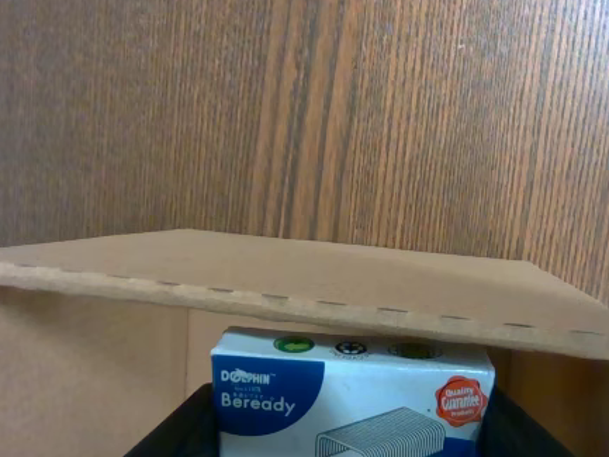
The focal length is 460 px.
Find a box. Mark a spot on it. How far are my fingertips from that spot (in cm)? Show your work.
Where the fingertips would meet: pixel (347, 406), depth ≈ 9.5 cm
Box: pixel (349, 411), depth ≈ 8.2 cm
Forward = object depth - fingertip depth = 8.2 - 9.5 = -1.3 cm
Right of the fingertips ≈ 0.0 cm
Down from the fingertips ≈ -0.4 cm
Straight-line distance = √(forward² + right² + down²) = √((-1.3)² + 0.0² + (-0.4)²) = 1.4 cm
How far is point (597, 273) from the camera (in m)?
0.163
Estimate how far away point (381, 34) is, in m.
0.168
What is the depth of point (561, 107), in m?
0.160
